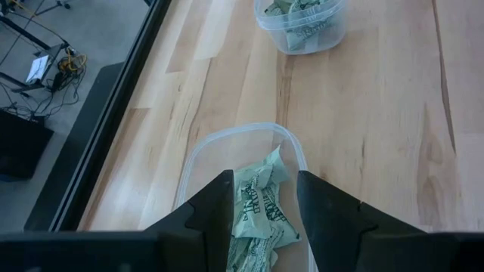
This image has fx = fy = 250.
The wider round-cornered bin at (321, 20): lateral and vertical shift needed to align the TCP? [inches]
right by 2.2 inches, up by 3.1 inches
Along the approach vector, what's the offset from the TCP to the wider round-cornered bin at (321, 20)? [inches]
5.3 inches
